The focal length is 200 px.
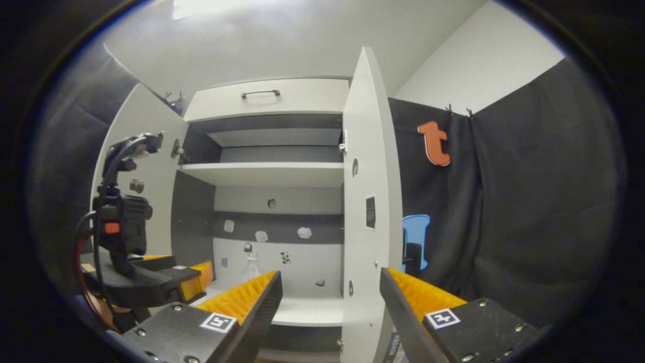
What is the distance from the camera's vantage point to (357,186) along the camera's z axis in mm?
334

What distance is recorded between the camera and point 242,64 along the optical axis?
1.633m

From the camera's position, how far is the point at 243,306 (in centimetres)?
8.4

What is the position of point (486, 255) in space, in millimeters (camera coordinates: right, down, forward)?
(911, 449, 723)

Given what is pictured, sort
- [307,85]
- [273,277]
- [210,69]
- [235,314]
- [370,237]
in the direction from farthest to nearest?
[210,69] → [307,85] → [370,237] → [273,277] → [235,314]

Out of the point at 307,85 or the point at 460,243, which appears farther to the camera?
the point at 460,243

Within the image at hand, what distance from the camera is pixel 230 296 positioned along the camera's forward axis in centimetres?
9.2

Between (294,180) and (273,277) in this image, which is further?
(294,180)

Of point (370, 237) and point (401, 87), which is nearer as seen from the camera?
point (370, 237)

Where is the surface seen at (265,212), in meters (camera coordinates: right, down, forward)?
(-0.228, 0.138, 0.738)

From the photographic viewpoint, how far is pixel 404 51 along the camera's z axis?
1.523 metres

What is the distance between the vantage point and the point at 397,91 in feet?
7.306

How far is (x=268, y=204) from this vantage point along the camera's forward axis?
747 mm

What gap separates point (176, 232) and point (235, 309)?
524mm

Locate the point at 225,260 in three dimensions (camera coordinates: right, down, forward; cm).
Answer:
(-40.0, 35.5, 66.2)

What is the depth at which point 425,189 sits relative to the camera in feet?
2.932

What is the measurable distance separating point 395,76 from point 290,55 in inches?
49.69

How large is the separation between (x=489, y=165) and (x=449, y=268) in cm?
71.6

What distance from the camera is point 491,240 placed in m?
0.726

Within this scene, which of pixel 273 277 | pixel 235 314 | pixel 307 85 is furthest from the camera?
pixel 307 85

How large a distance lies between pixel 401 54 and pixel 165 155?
2287 millimetres

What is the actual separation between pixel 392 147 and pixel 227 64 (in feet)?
7.443

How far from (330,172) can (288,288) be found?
1.882ft
